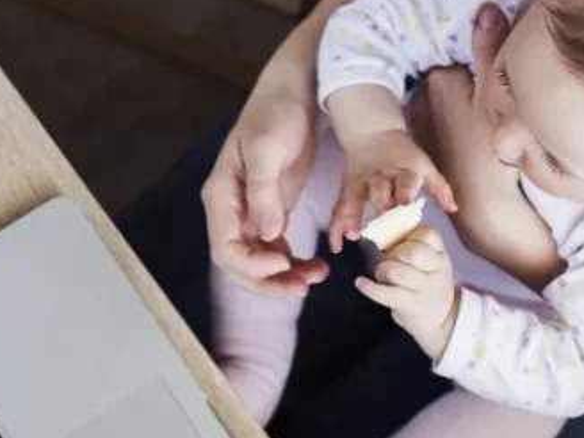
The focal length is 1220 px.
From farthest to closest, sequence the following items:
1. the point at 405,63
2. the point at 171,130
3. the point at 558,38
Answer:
the point at 171,130
the point at 405,63
the point at 558,38

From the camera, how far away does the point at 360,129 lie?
35.8 inches

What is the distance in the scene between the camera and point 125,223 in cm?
109

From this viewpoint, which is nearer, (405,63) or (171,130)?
(405,63)

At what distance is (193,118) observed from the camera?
5.62 feet

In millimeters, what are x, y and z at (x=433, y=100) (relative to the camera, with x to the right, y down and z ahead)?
(111, -93, 956)

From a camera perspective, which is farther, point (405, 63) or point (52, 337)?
point (405, 63)

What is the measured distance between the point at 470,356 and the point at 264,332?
0.21 m

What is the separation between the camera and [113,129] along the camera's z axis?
1.71 meters

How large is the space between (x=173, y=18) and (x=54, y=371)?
1.05 m

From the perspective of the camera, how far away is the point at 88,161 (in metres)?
1.69

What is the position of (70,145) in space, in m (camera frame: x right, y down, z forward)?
(-0.31, -0.10, 1.69)

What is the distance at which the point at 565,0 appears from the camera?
2.52ft

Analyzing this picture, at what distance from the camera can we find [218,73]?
1.71 meters

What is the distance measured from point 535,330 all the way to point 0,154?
393 mm

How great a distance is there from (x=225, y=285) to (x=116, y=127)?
2.50 feet

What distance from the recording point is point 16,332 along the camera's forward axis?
787 millimetres

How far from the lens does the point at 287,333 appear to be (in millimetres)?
1009

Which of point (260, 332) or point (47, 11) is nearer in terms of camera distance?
point (260, 332)

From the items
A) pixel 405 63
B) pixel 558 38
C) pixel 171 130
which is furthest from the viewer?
pixel 171 130

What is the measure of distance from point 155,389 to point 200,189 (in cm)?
31

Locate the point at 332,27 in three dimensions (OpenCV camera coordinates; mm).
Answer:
(32, -152, 959)

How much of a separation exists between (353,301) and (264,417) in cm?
13
